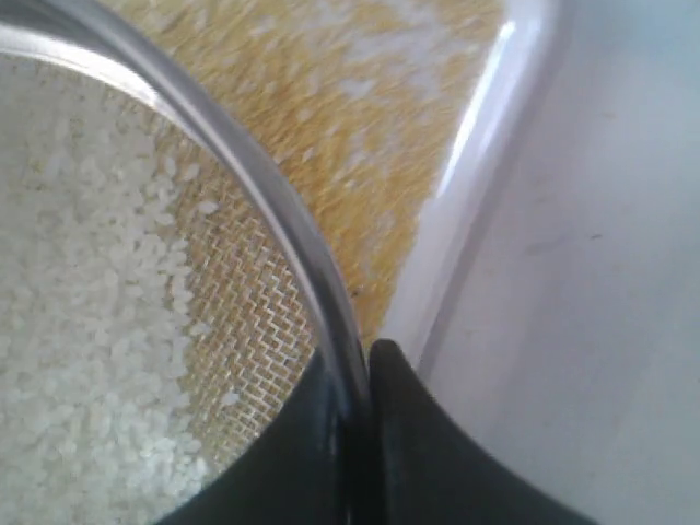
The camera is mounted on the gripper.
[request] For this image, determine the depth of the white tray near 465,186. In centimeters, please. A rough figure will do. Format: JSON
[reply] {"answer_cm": 18}
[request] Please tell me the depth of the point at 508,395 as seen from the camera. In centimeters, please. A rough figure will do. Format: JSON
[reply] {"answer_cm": 20}
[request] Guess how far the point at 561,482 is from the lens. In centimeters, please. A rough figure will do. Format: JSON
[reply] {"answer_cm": 21}
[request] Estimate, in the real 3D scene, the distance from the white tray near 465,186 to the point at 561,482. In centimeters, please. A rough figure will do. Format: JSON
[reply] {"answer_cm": 12}
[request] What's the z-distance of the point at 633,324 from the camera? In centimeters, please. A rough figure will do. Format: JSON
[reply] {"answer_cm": 19}
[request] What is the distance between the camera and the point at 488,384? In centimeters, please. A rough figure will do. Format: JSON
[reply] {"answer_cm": 20}
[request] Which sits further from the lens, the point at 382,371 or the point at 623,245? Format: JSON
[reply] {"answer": "point at 623,245"}
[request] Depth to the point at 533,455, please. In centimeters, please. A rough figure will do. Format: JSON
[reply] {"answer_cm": 21}
